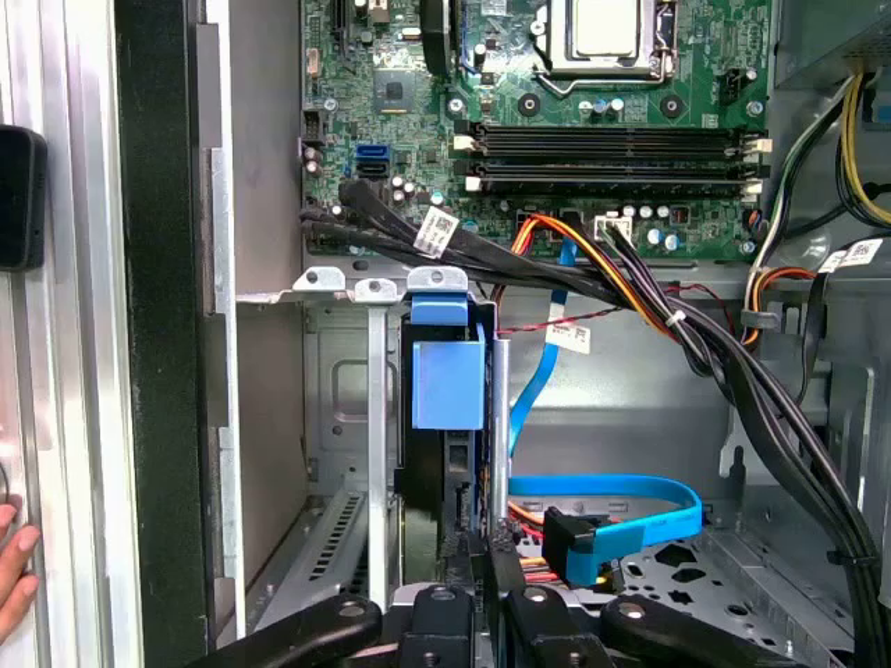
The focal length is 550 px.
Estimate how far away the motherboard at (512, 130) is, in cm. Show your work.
Physical size: about 23.9 cm
Edges: (302, 130), (765, 130)
Apparent size = 765 - 302 = 463 px
Depth = focal length * physical size / apparent size = 550 * 23.9 / 463 = 28.4 cm
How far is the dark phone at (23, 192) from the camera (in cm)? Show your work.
Physical size: about 7.7 cm
Edges: (23, 128), (23, 269)
Apparent size = 269 - 128 = 141 px
Depth = focal length * physical size / apparent size = 550 * 7.7 / 141 = 30.0 cm
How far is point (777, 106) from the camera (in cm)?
29.6
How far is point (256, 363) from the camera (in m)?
0.240
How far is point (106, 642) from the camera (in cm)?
34.3
